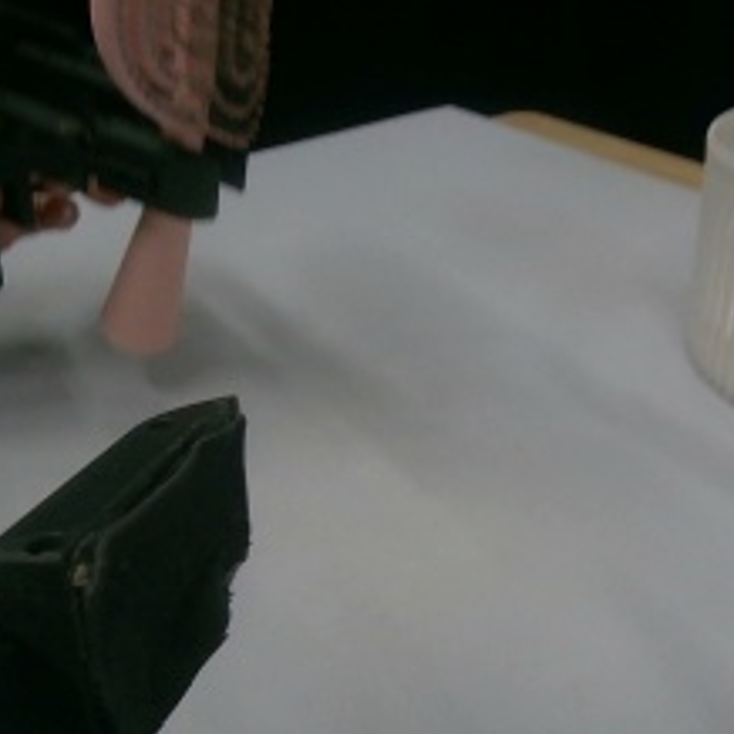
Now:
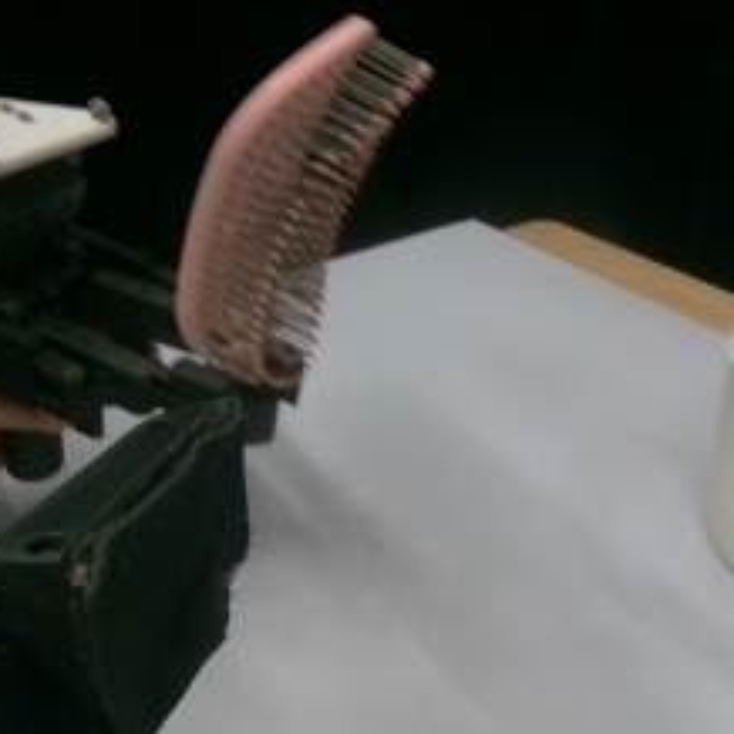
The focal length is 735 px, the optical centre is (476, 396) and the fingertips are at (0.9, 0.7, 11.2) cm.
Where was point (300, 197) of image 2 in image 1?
out of view
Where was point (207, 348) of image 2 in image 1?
[138, 94]
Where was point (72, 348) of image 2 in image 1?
out of view
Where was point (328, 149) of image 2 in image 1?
out of view
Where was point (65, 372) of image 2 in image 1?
out of view
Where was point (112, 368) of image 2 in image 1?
[34, 124]
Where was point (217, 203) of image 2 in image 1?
out of view
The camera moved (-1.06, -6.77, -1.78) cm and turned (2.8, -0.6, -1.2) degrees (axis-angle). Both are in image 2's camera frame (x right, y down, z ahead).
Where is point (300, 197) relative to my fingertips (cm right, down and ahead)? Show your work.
Same point in image 1: out of view, so can't triangulate
Estimated depth ≈ 21.1 cm
Right of the camera = (x − centre x) × depth ÷ focal length = (300 − 476) × 21.1 ÷ 735 = -5.1 cm
Down from the camera = (y − centre y) × depth ÷ focal length = (197 − 396) × 21.1 ÷ 735 = -5.7 cm
Offset = (right, down, depth) − fingertips = (-5.1, -5.7, 21.1) − (0.9, 0.7, 11.2) = (-6.0, -6.4, 9.9) cm
Between the fingers? no
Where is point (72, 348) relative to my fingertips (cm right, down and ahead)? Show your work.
Same point in image 1: out of view, so can't triangulate
Estimated depth ≈ 24.9 cm
Right of the camera = (x − centre x) × depth ÷ focal length = (72 − 476) × 24.9 ÷ 735 = -13.7 cm
Down from the camera = (y − centre y) × depth ÷ focal length = (348 − 396) × 24.9 ÷ 735 = -1.6 cm
Offset = (right, down, depth) − fingertips = (-13.7, -1.6, 24.9) − (0.9, 0.7, 11.2) = (-14.6, -2.3, 13.7) cm
Between the fingers? no
